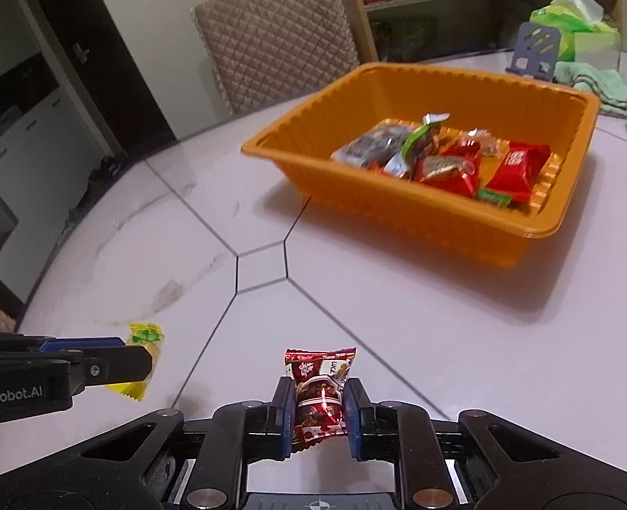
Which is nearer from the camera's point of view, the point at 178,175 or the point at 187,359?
the point at 187,359

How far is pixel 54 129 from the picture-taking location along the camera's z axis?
7.474ft

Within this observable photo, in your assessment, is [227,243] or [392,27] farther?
[392,27]

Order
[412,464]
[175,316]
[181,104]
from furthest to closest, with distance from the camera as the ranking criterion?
[181,104]
[175,316]
[412,464]

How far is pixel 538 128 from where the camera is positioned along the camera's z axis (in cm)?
32.0

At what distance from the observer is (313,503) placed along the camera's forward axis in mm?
53

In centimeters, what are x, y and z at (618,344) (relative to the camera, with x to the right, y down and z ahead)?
(19.5, 5.1, 18.5)

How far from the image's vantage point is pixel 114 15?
1.071 metres

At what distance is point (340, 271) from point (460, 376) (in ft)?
0.414

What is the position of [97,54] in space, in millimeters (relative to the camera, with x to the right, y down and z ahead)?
(-1693, -1630, 2412)

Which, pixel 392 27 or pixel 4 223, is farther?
pixel 4 223

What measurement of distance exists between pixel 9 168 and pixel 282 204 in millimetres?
2387

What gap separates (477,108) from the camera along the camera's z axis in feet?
1.176

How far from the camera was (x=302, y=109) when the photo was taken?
0.379 m

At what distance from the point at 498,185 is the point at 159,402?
31.8 cm

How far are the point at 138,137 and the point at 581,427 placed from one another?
3422mm

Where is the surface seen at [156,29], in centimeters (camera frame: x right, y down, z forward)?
(-56.3, -83.4, 114.6)

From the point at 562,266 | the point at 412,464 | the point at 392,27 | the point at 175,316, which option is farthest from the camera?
the point at 392,27

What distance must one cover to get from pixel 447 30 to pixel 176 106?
3.515 ft

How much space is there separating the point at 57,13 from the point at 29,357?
3.384 meters

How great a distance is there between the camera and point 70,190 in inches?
94.33

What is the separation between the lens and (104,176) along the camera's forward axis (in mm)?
2664

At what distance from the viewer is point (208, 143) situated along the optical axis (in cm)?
56.7
